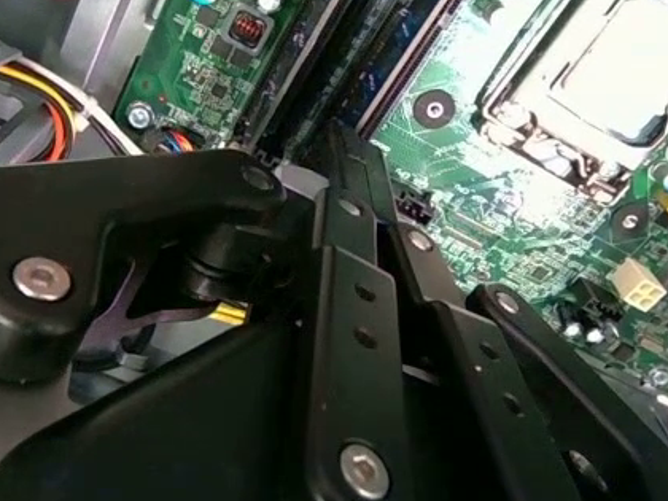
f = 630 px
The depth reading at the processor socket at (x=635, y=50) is 168 millimetres.
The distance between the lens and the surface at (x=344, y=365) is 78 millimetres.
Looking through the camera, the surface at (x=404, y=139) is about 187 millimetres away.
